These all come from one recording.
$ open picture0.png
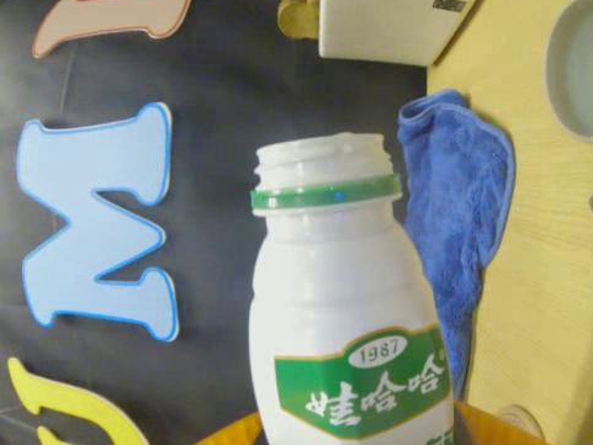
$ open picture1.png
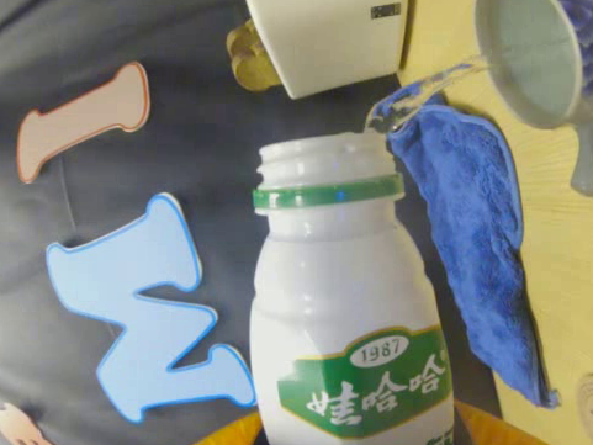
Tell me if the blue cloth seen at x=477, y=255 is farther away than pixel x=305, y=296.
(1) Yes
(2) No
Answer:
(1) Yes
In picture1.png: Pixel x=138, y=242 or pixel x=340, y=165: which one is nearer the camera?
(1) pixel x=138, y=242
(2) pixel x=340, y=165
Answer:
(2) pixel x=340, y=165
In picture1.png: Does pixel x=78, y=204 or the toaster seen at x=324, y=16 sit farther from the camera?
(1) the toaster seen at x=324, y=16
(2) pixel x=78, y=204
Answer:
(2) pixel x=78, y=204
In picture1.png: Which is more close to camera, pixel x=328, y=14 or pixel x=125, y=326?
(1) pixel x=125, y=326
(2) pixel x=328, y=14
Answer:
(2) pixel x=328, y=14
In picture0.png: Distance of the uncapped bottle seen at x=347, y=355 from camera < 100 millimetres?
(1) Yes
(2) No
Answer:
(1) Yes
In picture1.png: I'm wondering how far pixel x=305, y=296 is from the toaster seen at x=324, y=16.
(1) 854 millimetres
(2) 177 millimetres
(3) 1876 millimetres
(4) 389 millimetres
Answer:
(4) 389 millimetres
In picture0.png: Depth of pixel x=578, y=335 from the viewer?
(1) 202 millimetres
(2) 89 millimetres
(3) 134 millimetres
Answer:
(1) 202 millimetres
